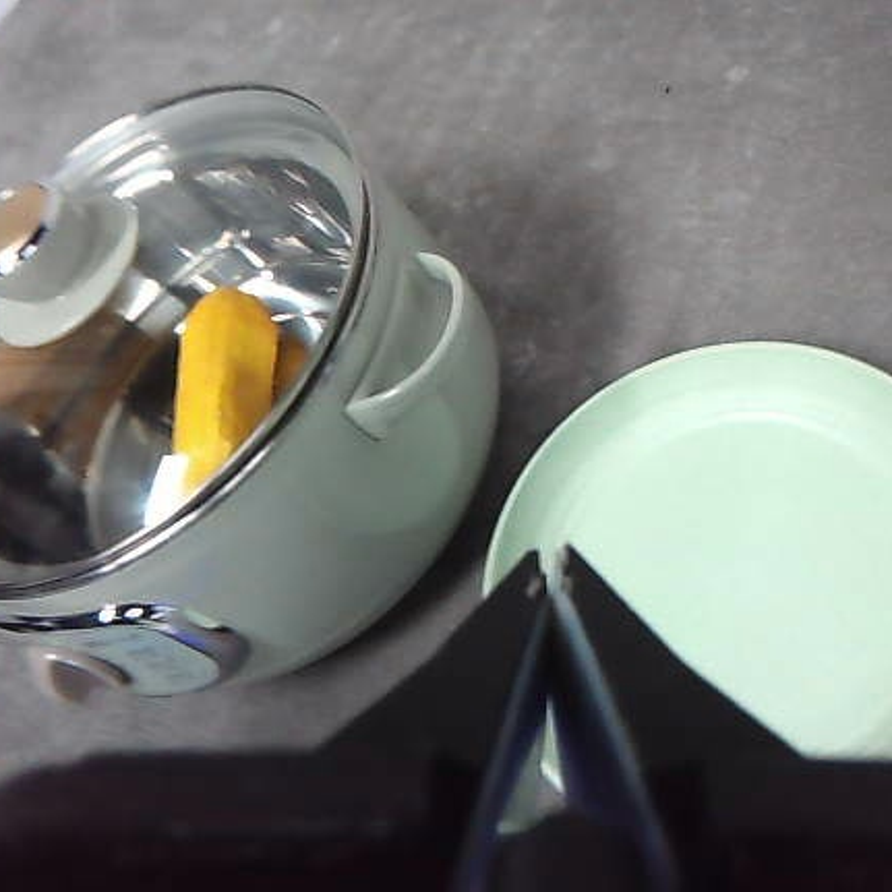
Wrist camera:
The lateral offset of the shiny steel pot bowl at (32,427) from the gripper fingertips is 238 mm to the left.
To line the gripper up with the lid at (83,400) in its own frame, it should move 228 mm to the left and 97 mm down.
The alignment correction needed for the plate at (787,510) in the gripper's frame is 96 mm to the right and 109 mm down.
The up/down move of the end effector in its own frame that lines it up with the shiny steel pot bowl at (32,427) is 99 mm down.
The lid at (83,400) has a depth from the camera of 457 mm.
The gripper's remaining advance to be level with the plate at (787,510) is 220 mm.
